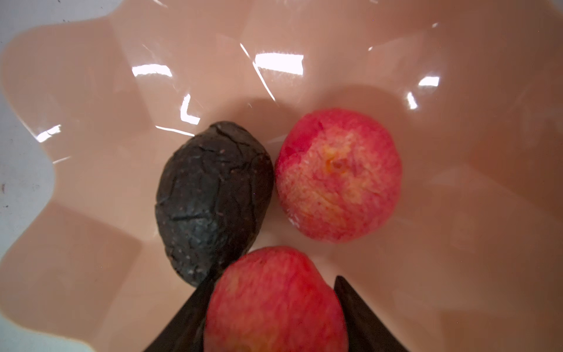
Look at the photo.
**Up or down: where is the fruit bowl at (456,91) in the image relative to the bowl avocado at (213,201)?**
up

**Is it true that advancing the gripper 0.04 m would make its fingertips overshoot the fruit bowl at (456,91)? Yes or no?**
yes

**In the camera image, which side of the gripper is the fruit bowl at (456,91) on: left or right?**
right

**Seen from the wrist camera, is moving the bowl avocado at (213,201) toward the fruit bowl at (456,91) a move to the right or to the left?**
right

